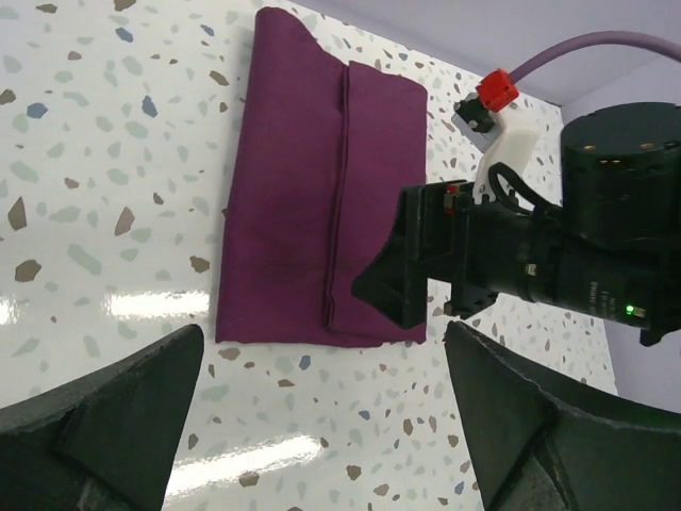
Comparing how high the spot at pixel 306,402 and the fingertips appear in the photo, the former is lower.
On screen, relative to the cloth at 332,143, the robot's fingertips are lower.
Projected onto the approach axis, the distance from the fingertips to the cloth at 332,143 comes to 12.9 inches.
